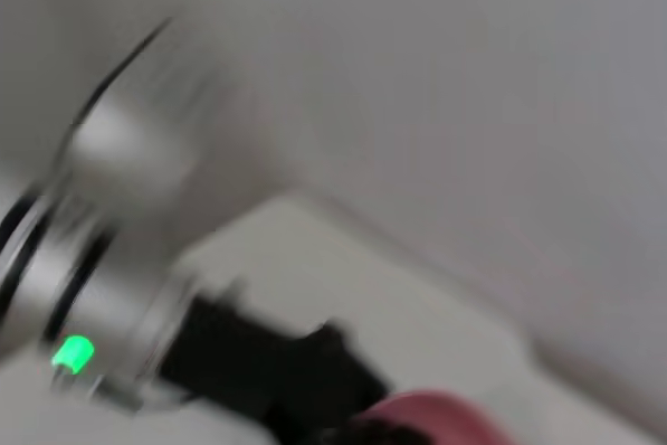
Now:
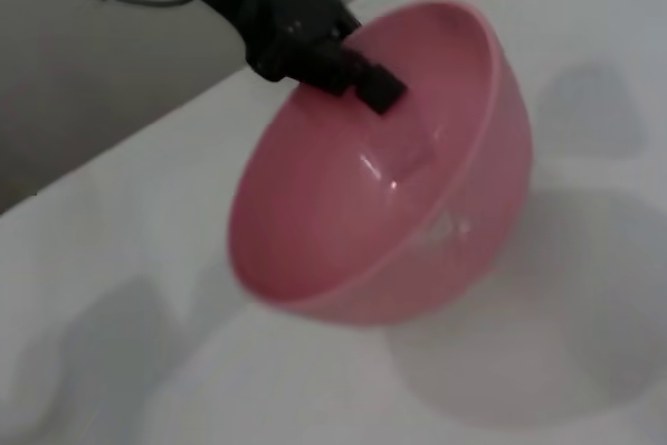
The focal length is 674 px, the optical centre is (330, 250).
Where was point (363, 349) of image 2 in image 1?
out of view
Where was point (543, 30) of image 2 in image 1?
[333, 308]
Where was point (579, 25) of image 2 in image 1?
[359, 306]
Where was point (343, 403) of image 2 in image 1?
out of view
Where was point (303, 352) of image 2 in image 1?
out of view
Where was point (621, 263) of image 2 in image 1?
out of view
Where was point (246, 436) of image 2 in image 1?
out of view
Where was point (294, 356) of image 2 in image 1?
out of view
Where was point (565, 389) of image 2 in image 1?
out of view
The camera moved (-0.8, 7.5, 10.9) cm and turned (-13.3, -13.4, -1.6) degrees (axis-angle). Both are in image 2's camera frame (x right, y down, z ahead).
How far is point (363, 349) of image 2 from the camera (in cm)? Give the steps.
Match in image 1: out of view, so can't triangulate
Depth by eye ≈ 38.3 cm
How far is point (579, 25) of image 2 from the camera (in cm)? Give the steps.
Match in image 1: (359, 306)
Lens distortion: small
With the camera's turn undone = (359, 306) rotated by (13.3, 13.4, 1.6) degrees = (524, 150)
Disparity in y = 150 − 25 = 125 px
Pixels from centre = 150 − 250 = -100 px
Depth = (focal length × move down − pixels from centre × move ahead) / disparity = (674 × 7.5 − (-100) × 10.9) / 125 = (5055 − (-1090)) / 125 = 6145 / 125 = 49.2 cm
